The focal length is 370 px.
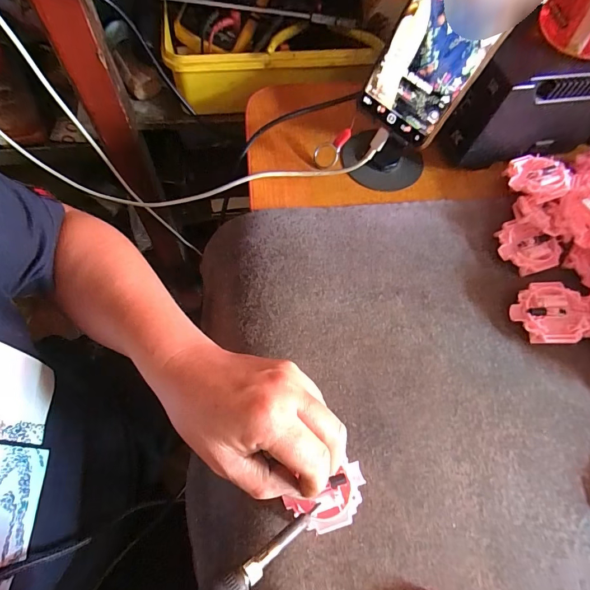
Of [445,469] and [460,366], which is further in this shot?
[460,366]

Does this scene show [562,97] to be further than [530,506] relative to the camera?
Yes

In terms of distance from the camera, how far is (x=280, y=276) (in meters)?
0.32

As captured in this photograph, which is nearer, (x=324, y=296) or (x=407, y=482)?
(x=407, y=482)

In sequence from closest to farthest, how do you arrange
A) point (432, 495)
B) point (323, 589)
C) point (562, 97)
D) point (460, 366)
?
point (323, 589) < point (432, 495) < point (460, 366) < point (562, 97)

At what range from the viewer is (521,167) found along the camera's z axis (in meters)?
0.37

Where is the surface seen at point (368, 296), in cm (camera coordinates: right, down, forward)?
(6.2, 0.3, 32.2)

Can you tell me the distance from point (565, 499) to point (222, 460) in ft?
0.81

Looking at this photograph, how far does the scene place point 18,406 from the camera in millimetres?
253

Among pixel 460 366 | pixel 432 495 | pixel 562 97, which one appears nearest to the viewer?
pixel 432 495

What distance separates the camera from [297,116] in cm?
39.6

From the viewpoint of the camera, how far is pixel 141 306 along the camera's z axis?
0.888ft

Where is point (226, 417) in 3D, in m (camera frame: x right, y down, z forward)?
(-0.040, 0.071, 0.204)

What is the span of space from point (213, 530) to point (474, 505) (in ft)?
0.62

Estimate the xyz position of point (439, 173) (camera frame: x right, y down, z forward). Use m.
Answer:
(0.147, -0.122, 0.401)

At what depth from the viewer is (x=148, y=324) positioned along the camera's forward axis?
0.26m

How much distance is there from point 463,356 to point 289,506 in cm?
18.1

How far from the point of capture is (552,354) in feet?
1.03

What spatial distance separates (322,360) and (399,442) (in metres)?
0.08

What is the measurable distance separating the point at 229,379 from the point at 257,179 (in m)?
0.23

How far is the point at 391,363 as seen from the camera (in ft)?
0.97

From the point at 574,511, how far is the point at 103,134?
600mm

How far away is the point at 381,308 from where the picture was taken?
1.043 feet
